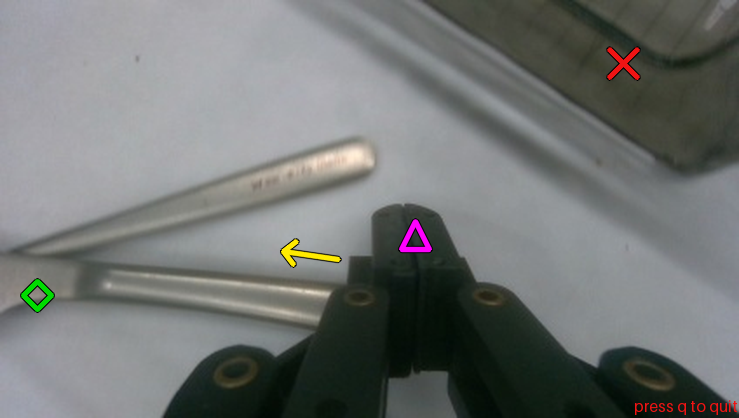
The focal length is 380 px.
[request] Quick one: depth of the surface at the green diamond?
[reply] approximately 4.5 in
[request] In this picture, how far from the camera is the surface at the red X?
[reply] approximately 4.1 in
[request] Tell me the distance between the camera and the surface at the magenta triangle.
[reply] approximately 3.3 in
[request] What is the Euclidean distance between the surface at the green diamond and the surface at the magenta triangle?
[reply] approximately 4.6 in
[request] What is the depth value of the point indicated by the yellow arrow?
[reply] approximately 4.6 in
